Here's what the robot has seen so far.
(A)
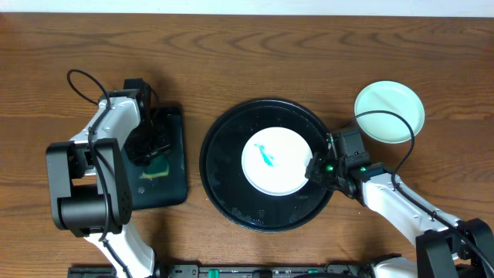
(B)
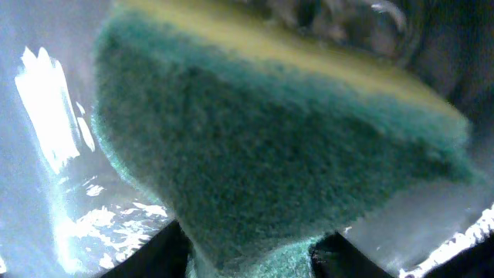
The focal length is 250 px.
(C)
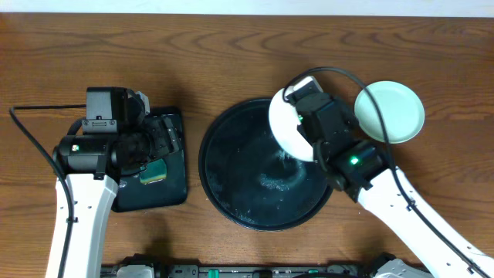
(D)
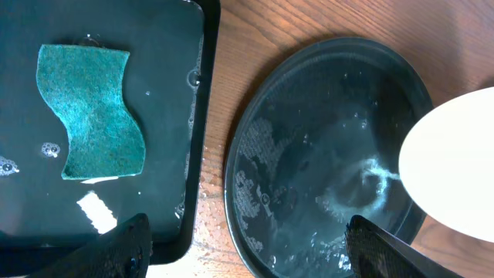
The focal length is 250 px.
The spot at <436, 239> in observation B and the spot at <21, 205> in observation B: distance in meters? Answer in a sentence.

The real-world distance between the spot at <436, 239> in observation B and the spot at <21, 205> in observation B is approximately 0.16 meters.

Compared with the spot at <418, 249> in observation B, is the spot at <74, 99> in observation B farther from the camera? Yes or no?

No

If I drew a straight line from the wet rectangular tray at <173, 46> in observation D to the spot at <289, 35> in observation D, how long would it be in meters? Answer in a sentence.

The actual distance between the wet rectangular tray at <173, 46> in observation D and the spot at <289, 35> in observation D is close to 0.14 meters.

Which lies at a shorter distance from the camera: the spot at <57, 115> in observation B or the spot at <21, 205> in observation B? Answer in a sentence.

Comparing how far the spot at <57, 115> in observation B and the spot at <21, 205> in observation B are from the camera, the nearer is the spot at <57, 115> in observation B.

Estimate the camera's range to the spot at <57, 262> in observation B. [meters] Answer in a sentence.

The photo places the spot at <57, 262> in observation B at a depth of 0.12 meters.

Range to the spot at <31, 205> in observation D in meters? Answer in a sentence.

Measured from the camera, the spot at <31, 205> in observation D is 0.23 meters away.

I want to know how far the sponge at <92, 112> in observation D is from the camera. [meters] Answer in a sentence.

Along the camera's viewing axis, the sponge at <92, 112> in observation D is 0.21 meters out.

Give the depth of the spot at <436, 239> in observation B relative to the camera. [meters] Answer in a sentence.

The spot at <436, 239> in observation B has a depth from the camera of 0.09 meters.

